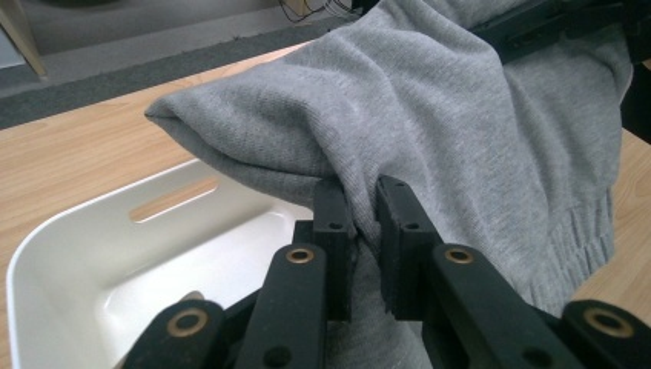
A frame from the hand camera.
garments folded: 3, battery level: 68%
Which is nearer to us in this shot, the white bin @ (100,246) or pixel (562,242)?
pixel (562,242)

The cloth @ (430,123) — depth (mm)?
139 millimeters

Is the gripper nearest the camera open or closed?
Nearly closed, pinching the fabric

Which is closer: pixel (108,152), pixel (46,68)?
pixel (108,152)

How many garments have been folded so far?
3 garments have been folded so far.

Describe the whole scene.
A black gripper in the foreground is pinching a piece of grey fabric with a ribbed edge, which hangs over a light wooden table. Another dark arm or gripper part reaches in at the upper right, near the fabric. A white plastic bin with a handle slot sits on the left, and a grey floor with some cables is visible behind the table.

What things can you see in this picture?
A grey garment, a white plastic bin, a wooden tabletop, black gripper parts, and some cables on the floor behind.

